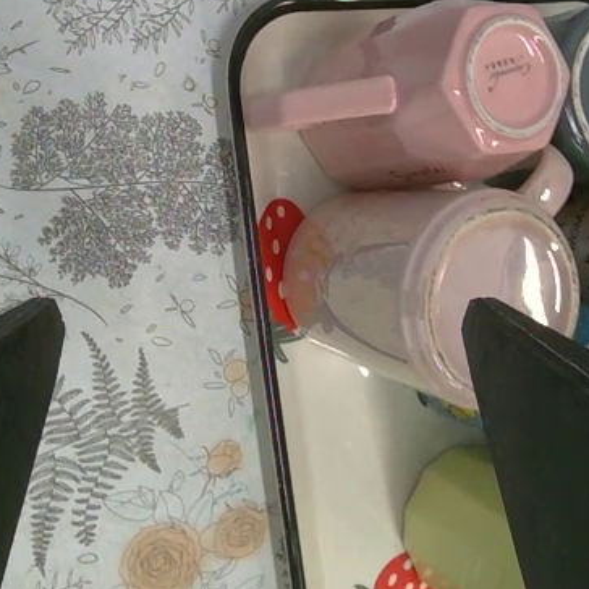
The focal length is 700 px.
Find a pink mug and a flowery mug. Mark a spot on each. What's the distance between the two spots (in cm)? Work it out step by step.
Pink mug: pixel (427, 104), depth: about 26.8 cm
Flowery mug: pixel (400, 253), depth: about 26.3 cm
Gap across the image: about 5.8 cm
Depth gap = 26.8 - 26.3 = 0.5 cm
Distance = sqrt(gap across the image^2 + depth gap^2) = sqrt(5.8^2 + 0.5^2) = 5.8 cm
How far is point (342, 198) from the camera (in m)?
0.35
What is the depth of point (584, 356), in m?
0.11
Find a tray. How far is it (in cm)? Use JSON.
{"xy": [356, 436], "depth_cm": 37.1}
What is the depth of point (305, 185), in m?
0.36
